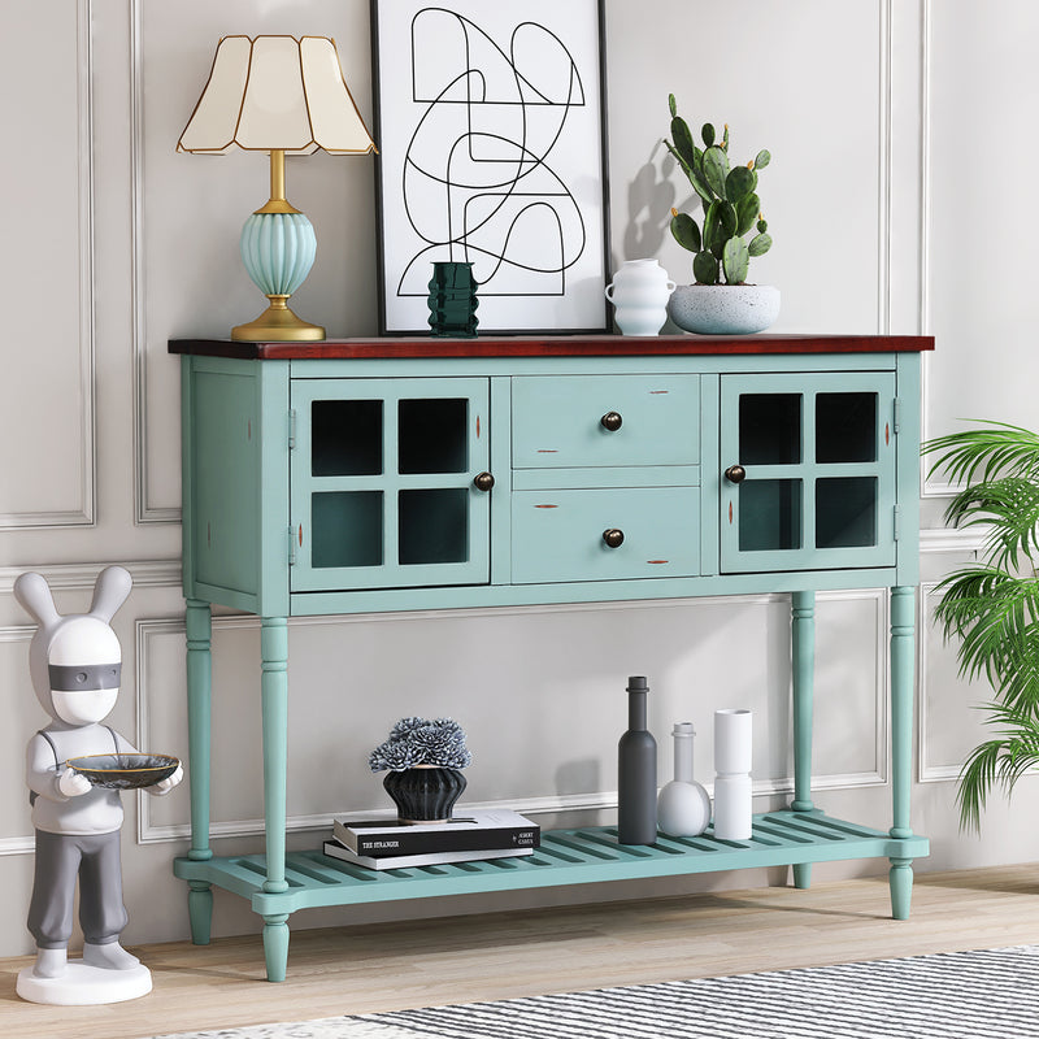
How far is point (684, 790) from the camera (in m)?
6.10
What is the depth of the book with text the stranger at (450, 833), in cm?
572.1
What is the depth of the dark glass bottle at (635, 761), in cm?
601.3
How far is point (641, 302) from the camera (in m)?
6.03
